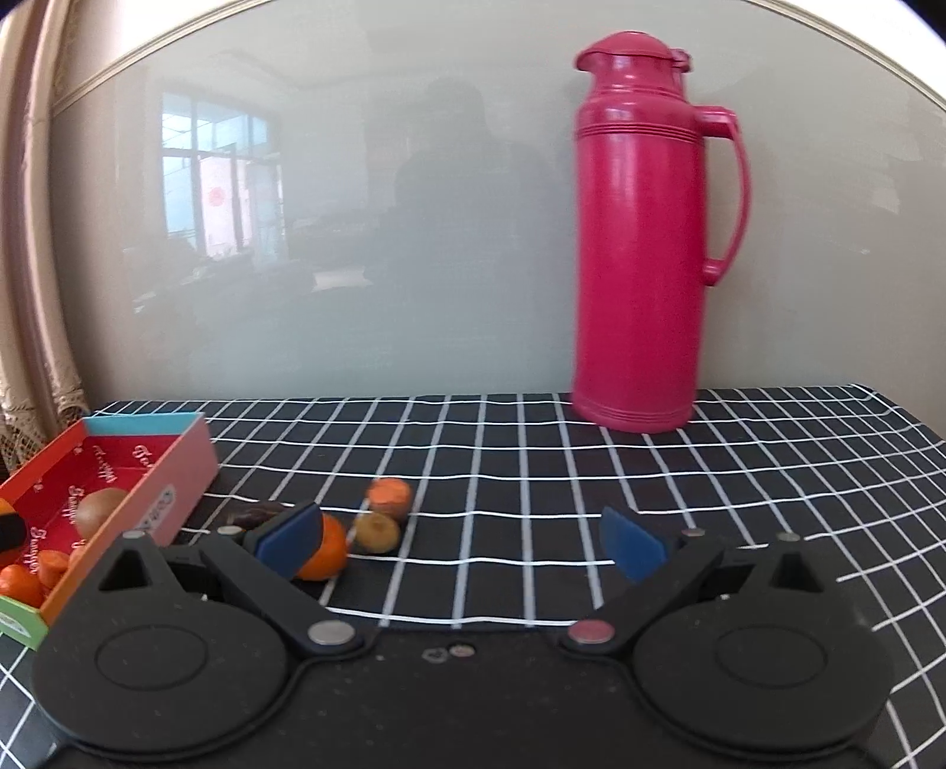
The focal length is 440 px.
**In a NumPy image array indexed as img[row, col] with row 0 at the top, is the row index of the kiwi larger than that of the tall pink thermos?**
yes

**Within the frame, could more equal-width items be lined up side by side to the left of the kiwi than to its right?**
no

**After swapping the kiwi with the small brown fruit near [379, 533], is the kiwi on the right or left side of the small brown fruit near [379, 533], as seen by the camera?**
right

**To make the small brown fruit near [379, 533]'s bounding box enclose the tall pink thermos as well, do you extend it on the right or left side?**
right

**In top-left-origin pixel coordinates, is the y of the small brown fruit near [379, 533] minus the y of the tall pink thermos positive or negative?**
positive

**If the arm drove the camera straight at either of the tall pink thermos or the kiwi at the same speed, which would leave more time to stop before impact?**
the tall pink thermos

